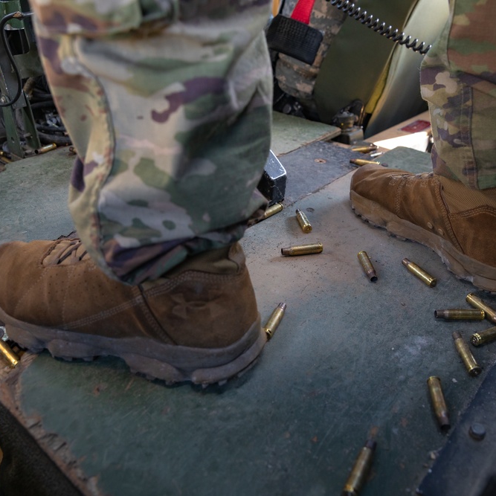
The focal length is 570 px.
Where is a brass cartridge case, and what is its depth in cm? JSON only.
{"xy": [438, 402], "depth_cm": 46.5}
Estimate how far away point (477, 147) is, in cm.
53.6
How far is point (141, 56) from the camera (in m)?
0.36
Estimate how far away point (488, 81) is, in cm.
51.3
